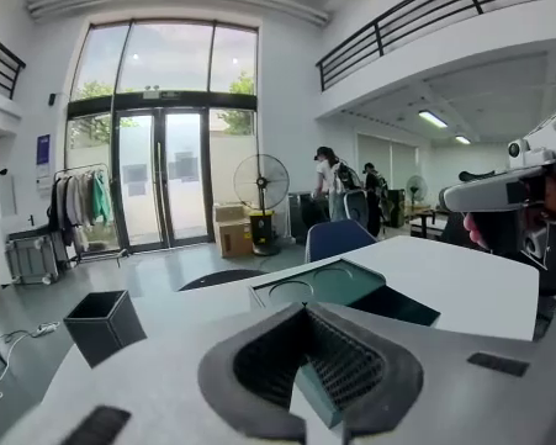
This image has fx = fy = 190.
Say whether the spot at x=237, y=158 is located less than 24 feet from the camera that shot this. Yes
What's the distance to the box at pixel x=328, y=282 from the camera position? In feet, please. 1.2
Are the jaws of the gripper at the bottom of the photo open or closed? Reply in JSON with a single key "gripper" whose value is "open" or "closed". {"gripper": "open"}
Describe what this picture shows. A wide-angle view over a gripper shows a white table with a dark green case and a dark square container on it, in a bright, high-ceilinged room with glass doors, a clothes rack, a large fan and people in the background.
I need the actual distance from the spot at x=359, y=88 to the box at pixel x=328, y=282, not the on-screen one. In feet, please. 10.9
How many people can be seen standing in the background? Two people
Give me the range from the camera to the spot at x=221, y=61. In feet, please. 9.5
